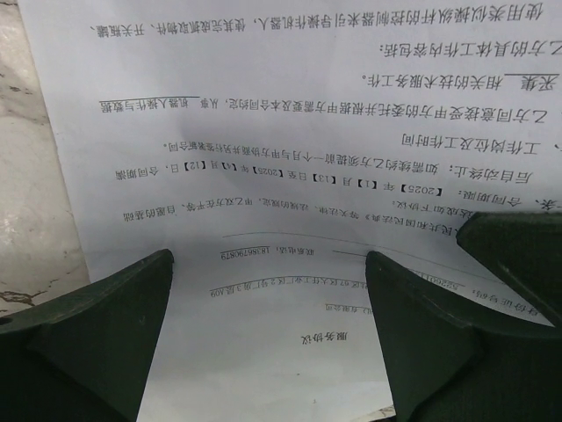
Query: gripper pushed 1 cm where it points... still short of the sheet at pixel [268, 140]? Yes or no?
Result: Yes.
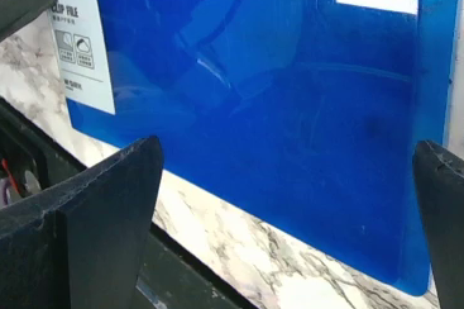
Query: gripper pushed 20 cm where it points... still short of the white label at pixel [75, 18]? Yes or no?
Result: No.
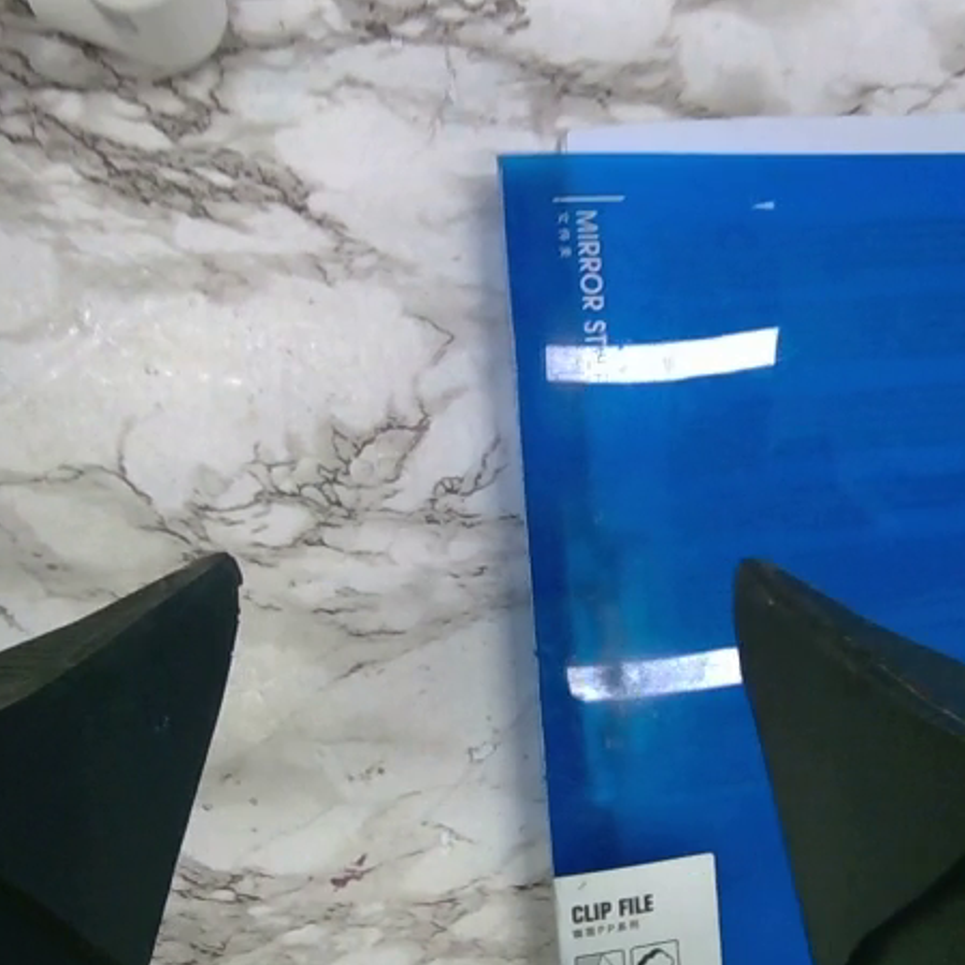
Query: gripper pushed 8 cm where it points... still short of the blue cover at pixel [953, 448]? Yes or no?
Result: Yes.
